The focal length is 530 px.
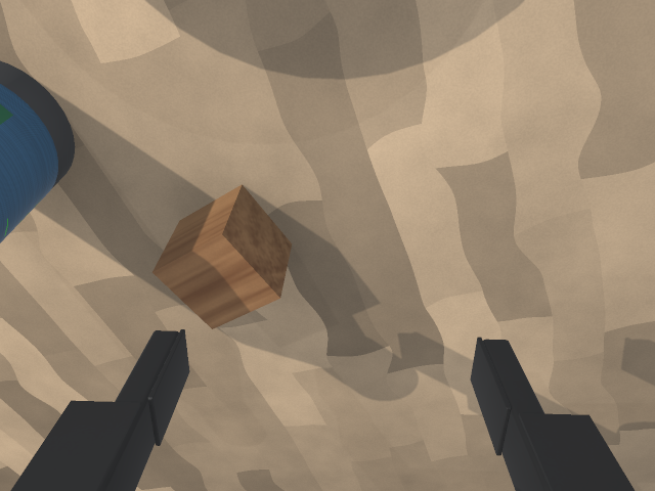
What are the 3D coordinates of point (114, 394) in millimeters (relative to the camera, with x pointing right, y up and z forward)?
(-134, -94, 332)

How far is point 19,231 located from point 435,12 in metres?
0.215

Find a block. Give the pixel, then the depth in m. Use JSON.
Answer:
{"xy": [225, 259], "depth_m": 0.210}

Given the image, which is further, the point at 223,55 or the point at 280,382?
the point at 280,382

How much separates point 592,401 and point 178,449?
0.877 feet

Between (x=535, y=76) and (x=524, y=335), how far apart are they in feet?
0.452

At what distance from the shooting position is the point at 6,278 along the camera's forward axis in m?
0.278

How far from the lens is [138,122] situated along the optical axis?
0.218 m

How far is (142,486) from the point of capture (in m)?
0.399

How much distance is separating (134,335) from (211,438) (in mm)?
102

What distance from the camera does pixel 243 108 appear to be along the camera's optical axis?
0.212 meters

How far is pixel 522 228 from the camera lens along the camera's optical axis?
0.236m

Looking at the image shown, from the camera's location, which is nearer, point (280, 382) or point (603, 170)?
point (603, 170)

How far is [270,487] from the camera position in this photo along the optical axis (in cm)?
38.6

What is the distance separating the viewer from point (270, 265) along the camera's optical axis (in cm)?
22.5

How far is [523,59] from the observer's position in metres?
0.192

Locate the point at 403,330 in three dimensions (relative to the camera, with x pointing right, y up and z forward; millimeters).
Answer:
(40, -45, 280)

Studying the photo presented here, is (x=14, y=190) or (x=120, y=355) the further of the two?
(x=120, y=355)
